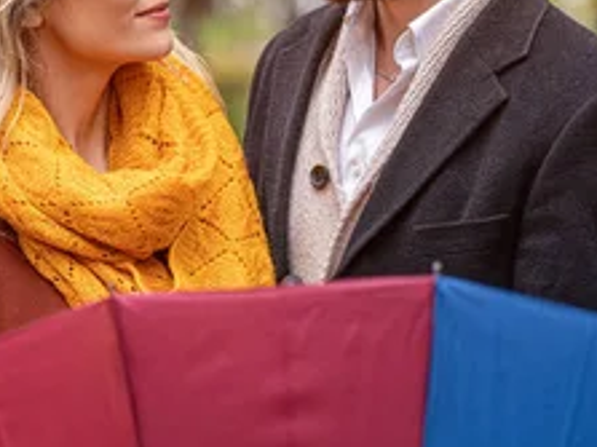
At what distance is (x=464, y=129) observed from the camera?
335cm

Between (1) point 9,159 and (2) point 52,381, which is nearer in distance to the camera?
(2) point 52,381

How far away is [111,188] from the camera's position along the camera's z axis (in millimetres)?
3266

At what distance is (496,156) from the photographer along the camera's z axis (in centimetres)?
330

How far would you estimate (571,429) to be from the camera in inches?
98.1

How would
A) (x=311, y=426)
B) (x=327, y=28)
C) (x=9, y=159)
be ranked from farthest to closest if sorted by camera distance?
(x=327, y=28), (x=9, y=159), (x=311, y=426)

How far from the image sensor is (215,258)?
3.43 meters

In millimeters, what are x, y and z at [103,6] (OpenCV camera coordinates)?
(-302, -335, 3359)

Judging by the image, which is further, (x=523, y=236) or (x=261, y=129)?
(x=261, y=129)

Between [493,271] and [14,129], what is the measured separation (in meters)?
0.75

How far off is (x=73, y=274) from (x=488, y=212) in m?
0.63

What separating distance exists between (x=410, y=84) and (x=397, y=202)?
22cm

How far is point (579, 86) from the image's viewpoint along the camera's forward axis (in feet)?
10.8

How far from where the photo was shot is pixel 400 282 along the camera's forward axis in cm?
249

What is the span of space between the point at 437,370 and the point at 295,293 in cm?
18

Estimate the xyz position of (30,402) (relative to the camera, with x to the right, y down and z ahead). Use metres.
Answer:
(-0.31, 0.21, 2.52)

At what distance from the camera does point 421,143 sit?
3399 mm

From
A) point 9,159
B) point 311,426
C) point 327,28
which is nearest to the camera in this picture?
point 311,426

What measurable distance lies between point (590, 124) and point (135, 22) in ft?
2.37

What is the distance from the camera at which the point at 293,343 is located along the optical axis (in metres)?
2.46

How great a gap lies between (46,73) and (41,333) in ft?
3.16

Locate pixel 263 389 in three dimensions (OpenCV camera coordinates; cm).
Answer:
(-4, 19, 246)
